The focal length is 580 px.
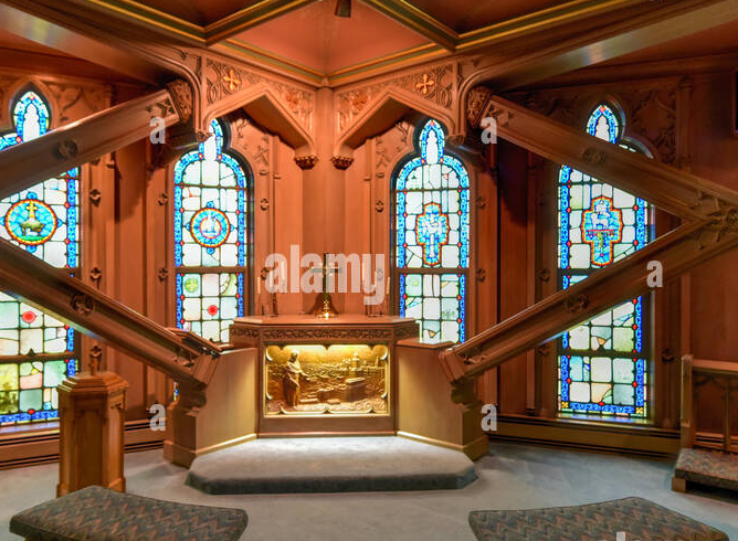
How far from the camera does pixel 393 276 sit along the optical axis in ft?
28.2

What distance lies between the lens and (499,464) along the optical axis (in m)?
6.60

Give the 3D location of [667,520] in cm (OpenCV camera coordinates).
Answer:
(179, 152, 353)

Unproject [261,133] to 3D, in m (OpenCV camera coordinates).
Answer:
(-1.56, -1.90, 8.35)

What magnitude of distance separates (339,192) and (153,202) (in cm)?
282

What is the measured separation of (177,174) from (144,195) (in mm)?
603

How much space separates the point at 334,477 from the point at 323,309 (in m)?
2.87

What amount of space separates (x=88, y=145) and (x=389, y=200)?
448 cm

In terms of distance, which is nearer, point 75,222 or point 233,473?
point 233,473

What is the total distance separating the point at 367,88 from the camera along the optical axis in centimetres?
814

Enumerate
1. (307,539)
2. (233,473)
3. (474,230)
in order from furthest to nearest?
1. (474,230)
2. (233,473)
3. (307,539)

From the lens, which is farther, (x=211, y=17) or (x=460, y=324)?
(x=460, y=324)

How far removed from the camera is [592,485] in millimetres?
5993

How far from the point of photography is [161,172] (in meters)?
7.26

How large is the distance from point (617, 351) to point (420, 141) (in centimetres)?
386

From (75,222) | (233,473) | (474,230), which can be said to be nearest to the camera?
(233,473)

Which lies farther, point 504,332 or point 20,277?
point 504,332

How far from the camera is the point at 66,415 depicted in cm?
457

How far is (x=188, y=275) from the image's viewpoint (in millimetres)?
7726

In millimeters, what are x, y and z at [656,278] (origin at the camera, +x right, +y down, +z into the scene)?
(2595, 110, 5549)

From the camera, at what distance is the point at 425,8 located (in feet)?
20.8

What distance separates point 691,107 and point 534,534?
5814mm

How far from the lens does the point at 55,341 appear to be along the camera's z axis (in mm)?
6712
